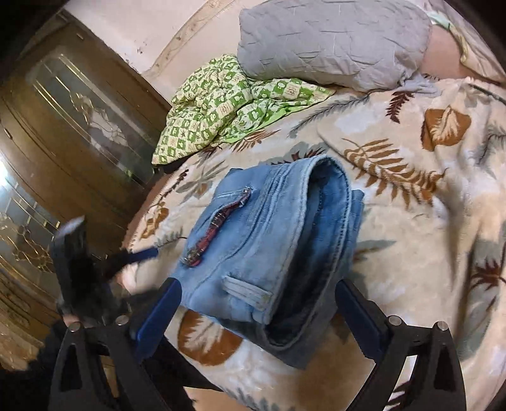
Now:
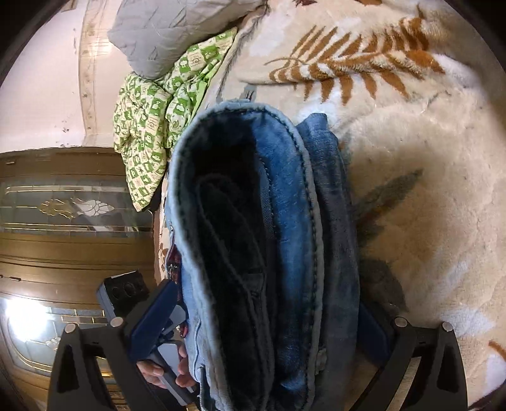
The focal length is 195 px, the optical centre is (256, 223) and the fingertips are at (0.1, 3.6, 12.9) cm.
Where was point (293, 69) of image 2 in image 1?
[361, 158]
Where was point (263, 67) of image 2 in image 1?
[340, 140]
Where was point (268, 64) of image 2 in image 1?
[344, 140]
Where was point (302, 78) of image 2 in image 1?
[362, 167]
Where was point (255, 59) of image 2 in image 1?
[337, 129]
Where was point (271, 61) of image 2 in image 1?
[347, 139]
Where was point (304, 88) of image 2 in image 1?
[359, 172]
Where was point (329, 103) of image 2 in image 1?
[368, 189]
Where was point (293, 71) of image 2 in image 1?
[360, 159]
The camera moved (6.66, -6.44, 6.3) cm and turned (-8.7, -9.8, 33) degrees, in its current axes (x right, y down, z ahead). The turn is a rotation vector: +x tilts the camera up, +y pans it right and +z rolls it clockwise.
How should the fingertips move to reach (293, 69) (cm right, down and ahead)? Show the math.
Same point in image 1: (361, 158)
Lens distortion: too large to triangulate
Estimated depth ≈ 12.5 cm
Right of the camera ≈ 3.2 cm
Down from the camera ≈ -13.1 cm
Offset = (right, down, depth) − fingertips = (3.2, -13.1, 12.5) − (0.1, 3.6, 12.9) = (3.1, -16.7, -0.4) cm
Is that point where the fingertips would close? no
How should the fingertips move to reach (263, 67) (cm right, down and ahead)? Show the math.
Same point in image 1: (340, 140)
Lens distortion: too large to triangulate
Estimated depth ≈ 17.3 cm
Right of the camera ≈ 0.9 cm
Down from the camera ≈ -18.1 cm
Offset = (right, down, depth) − fingertips = (0.9, -18.1, 17.3) − (0.1, 3.6, 12.9) = (0.8, -21.7, 4.4) cm
Is that point where the fingertips would close? no
